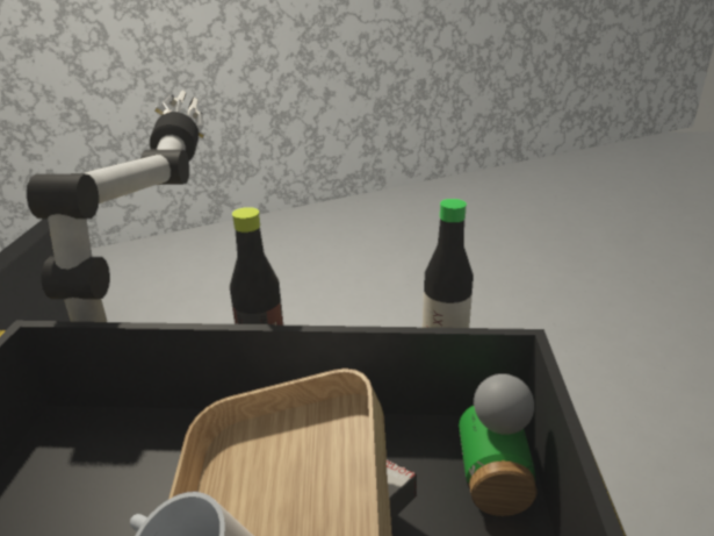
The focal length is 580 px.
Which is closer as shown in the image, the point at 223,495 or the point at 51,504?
the point at 223,495

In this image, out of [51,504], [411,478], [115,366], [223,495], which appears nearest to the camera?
[223,495]

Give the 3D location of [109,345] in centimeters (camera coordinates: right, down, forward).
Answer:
(-28.4, 9.0, 66.7)

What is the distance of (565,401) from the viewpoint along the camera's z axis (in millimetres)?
531

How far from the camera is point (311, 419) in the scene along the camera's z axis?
1.721 ft

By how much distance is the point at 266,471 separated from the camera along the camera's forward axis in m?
0.49

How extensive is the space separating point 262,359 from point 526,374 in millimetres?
299

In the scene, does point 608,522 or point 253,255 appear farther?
point 253,255

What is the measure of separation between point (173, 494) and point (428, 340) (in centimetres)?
30.1

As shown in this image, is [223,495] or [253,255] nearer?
[223,495]

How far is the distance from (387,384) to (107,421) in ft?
1.10

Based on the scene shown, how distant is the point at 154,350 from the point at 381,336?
0.855ft

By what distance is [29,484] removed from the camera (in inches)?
24.02

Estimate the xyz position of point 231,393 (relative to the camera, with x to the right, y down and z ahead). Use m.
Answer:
(-0.149, 0.149, 0.690)

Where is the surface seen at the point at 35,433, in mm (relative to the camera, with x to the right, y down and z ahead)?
(-373, 192, 676)

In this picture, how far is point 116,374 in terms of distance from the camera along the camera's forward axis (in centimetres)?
68.7

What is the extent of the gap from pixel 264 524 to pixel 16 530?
0.923ft

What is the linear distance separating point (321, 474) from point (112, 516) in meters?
0.25

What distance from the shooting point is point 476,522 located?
1.824ft

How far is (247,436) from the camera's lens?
534 mm

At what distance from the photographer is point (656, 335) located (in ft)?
7.49

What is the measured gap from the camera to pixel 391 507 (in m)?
0.51

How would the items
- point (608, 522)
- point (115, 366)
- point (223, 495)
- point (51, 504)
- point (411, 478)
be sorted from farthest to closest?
point (115, 366)
point (51, 504)
point (411, 478)
point (223, 495)
point (608, 522)
